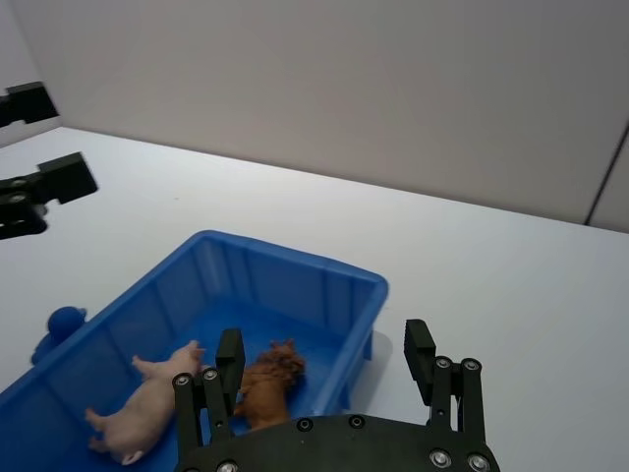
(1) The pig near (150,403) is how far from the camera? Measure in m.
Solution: Close to 0.251 metres.
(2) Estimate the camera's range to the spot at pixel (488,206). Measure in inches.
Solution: That's 19.1 inches.
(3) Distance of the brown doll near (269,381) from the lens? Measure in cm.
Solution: About 26.3 centimetres.
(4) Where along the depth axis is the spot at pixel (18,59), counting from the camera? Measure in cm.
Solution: Its depth is about 67.4 centimetres.
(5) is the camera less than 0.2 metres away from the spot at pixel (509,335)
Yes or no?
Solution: No.
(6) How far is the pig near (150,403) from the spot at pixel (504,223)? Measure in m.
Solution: About 0.393 metres.
